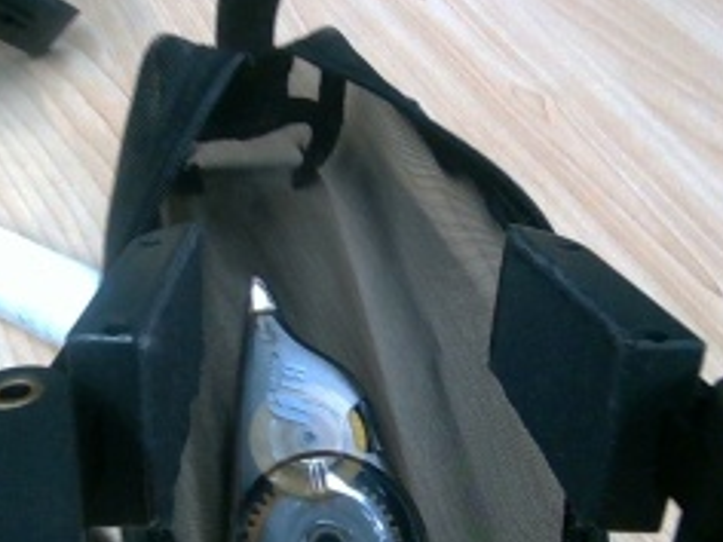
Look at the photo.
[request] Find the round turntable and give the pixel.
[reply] not in frame
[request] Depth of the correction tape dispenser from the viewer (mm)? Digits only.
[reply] 163
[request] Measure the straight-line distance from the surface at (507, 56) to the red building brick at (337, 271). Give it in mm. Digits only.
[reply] red building brick not found
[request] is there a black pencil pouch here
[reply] yep
